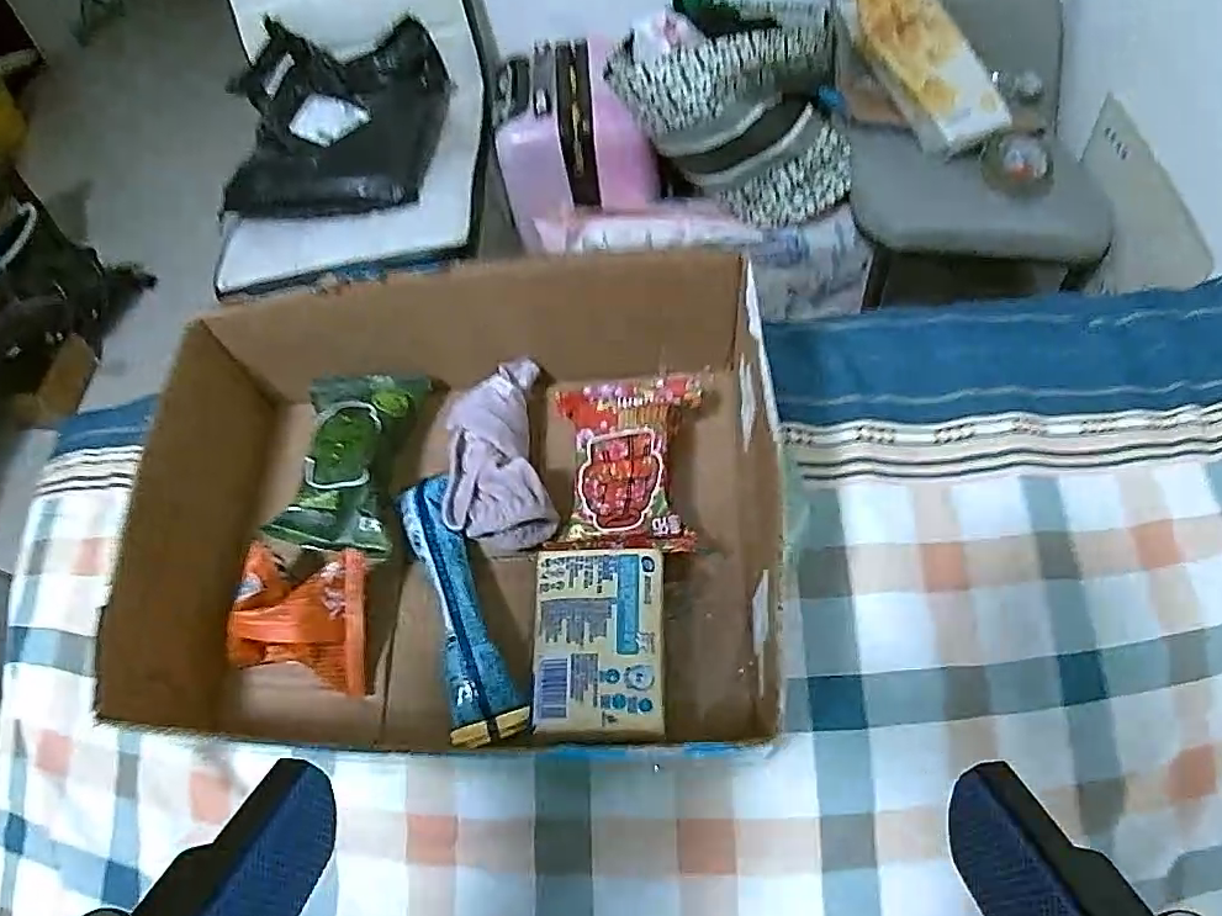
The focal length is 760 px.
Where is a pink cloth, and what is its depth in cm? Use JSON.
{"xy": [497, 501], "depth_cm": 39.7}
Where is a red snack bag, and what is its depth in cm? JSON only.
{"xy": [620, 423], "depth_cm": 41.6}
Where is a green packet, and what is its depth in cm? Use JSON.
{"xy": [339, 507], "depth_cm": 40.2}
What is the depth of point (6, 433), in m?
1.49
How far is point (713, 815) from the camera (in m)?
0.36
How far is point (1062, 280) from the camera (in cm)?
100.3
